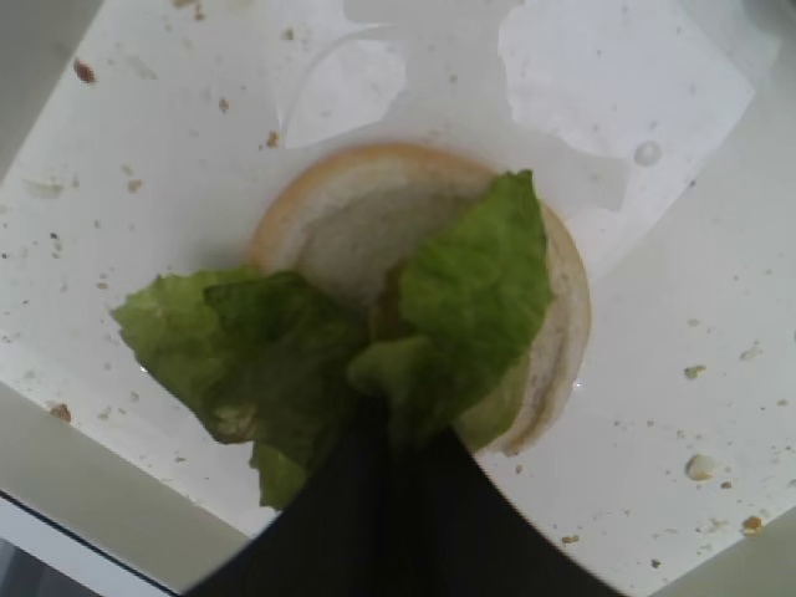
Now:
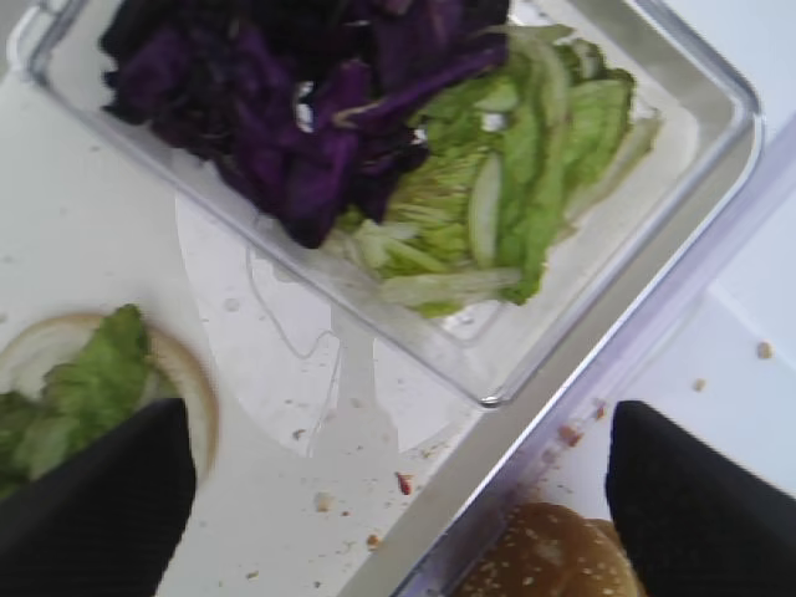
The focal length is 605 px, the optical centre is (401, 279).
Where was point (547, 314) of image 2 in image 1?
out of view
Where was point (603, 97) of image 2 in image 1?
out of view
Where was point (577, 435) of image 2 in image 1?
out of view
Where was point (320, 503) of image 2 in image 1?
[688, 466]
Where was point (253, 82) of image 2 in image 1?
out of view
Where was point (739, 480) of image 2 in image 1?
on the gripper
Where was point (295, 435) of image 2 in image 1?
[683, 372]
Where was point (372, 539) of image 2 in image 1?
[746, 521]
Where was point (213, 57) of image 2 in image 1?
out of view
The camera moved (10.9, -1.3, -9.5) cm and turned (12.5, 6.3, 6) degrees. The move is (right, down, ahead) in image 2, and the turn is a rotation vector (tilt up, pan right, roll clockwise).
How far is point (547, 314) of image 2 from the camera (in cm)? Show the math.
Match in image 1: out of view, so can't triangulate
Depth ≈ 25.9 cm
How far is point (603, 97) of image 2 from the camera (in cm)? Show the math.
Match in image 1: out of view, so can't triangulate
Depth ≈ 22.2 cm
